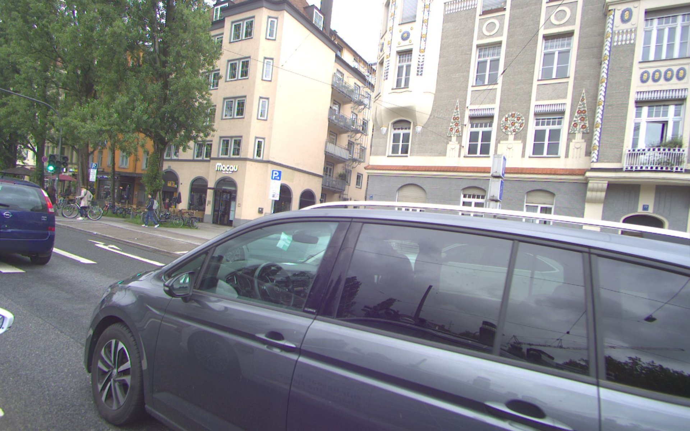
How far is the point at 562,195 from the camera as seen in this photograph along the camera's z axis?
1700 cm

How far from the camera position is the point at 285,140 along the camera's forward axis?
28.3 meters

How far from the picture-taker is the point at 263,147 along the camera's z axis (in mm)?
27348

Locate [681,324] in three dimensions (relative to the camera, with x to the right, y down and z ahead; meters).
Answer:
(1.95, 0.56, 2.07)

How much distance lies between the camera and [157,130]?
19.9 metres

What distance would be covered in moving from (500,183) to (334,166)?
84.1ft

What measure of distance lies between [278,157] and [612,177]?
2120cm

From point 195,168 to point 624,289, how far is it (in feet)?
112

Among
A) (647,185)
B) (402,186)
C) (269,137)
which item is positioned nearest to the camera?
(647,185)

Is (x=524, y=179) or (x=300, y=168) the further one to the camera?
(x=300, y=168)

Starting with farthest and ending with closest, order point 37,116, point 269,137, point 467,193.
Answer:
point 37,116, point 269,137, point 467,193

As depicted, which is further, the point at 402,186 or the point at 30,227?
the point at 402,186

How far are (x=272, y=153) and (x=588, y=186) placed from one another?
20.4 meters

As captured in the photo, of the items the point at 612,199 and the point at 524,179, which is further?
the point at 524,179

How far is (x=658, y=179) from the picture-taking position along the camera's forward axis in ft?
47.2

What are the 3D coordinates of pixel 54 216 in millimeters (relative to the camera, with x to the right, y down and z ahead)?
(-5513, -161, 6690)

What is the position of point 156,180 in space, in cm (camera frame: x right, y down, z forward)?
(-1130, -254, 2113)

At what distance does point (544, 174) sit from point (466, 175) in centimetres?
375

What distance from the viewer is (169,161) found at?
3384 centimetres

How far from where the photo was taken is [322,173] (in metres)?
32.9

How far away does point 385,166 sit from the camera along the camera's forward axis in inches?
858

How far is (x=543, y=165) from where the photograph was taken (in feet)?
57.2

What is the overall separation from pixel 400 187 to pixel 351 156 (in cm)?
1853
